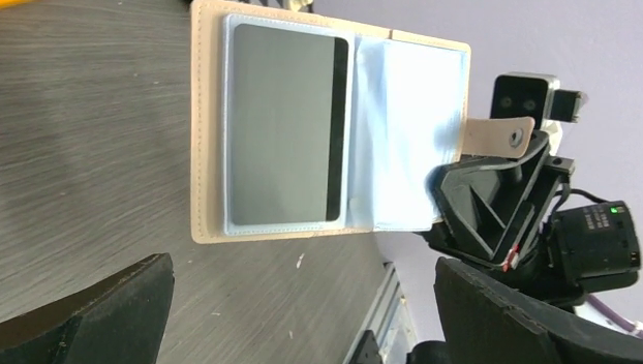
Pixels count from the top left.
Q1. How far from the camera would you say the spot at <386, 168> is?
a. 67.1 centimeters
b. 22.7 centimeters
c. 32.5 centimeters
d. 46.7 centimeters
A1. b

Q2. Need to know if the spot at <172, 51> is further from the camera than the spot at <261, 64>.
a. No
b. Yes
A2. b

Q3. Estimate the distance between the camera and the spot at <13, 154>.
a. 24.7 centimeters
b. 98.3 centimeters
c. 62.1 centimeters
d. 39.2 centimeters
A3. a

